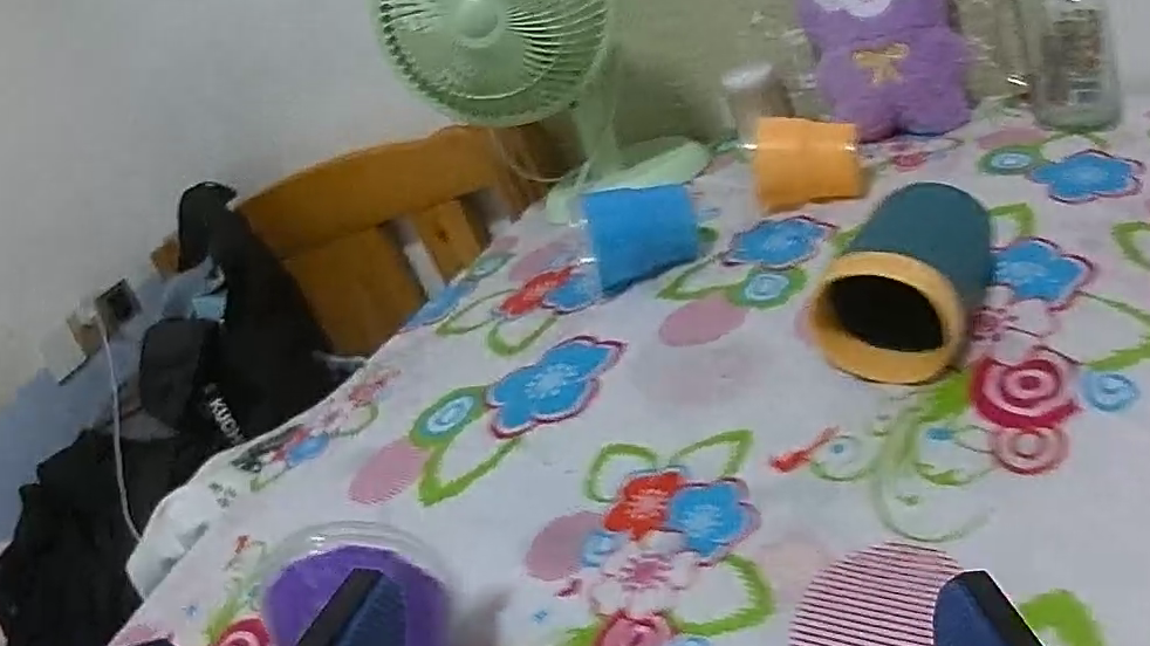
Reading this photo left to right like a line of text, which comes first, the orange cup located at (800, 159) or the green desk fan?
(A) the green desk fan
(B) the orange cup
A
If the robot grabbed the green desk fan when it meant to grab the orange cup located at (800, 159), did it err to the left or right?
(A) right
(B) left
B
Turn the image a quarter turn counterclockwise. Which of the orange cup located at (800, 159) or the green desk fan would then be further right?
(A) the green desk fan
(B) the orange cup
B
